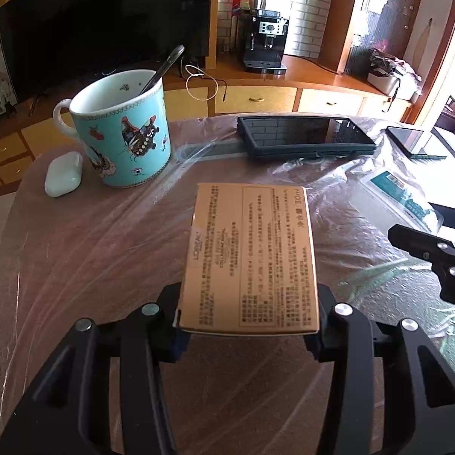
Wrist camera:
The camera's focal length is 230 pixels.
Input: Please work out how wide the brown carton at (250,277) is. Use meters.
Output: Around 0.04 meters
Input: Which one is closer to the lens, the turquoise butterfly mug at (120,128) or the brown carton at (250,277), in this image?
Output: The brown carton
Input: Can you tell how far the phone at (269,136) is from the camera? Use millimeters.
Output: Around 225 millimeters
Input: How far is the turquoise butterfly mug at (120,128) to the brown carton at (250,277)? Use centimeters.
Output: Around 14 centimeters
